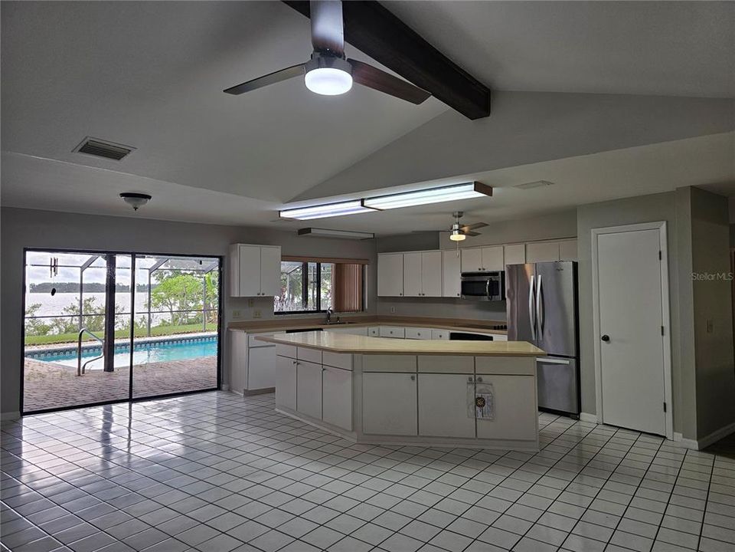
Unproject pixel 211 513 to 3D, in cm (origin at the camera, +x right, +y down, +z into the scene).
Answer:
(-101, 153, 291)

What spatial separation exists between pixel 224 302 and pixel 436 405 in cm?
384

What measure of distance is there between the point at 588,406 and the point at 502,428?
1615 mm

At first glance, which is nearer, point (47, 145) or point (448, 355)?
point (47, 145)

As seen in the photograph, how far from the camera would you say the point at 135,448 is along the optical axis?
163 inches

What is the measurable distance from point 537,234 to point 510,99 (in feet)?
10.1

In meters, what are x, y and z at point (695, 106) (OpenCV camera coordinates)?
(1.98, -1.02, 2.72)

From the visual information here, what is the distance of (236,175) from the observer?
4.09 meters

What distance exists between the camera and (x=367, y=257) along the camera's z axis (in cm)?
857

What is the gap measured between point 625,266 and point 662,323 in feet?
2.18

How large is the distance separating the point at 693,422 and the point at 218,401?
17.3 feet

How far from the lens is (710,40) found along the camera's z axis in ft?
6.90

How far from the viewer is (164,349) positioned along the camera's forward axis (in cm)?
629

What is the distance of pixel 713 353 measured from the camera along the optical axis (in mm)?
4367

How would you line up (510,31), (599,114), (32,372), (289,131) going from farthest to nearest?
(32,372), (289,131), (599,114), (510,31)

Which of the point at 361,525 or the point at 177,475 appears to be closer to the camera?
the point at 361,525

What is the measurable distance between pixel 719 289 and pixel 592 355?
1.35 metres

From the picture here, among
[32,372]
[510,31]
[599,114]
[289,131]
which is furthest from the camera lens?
[32,372]

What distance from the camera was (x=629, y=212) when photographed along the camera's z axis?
464cm

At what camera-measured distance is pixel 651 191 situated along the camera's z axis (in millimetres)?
4328

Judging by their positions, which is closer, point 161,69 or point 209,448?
point 161,69

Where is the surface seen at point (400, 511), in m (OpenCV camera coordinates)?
(0.21, 1.52, 2.91)

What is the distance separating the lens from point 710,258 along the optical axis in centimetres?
440
